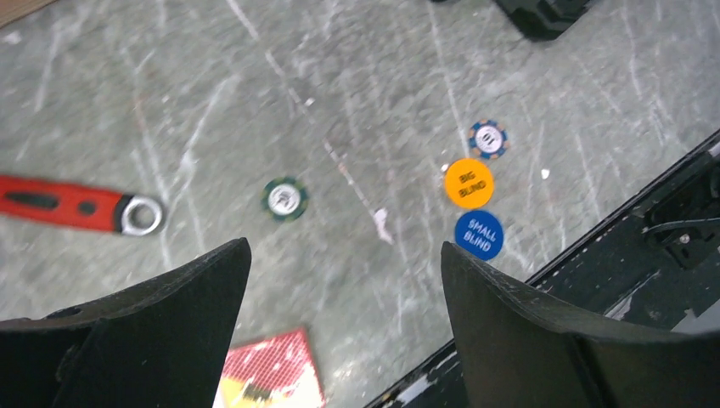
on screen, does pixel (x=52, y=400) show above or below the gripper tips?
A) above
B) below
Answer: B)
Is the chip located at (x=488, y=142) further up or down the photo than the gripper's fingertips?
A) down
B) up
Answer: B)
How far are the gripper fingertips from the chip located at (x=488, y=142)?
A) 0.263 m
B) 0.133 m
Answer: A)
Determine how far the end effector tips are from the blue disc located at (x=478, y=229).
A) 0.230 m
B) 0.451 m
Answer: A)
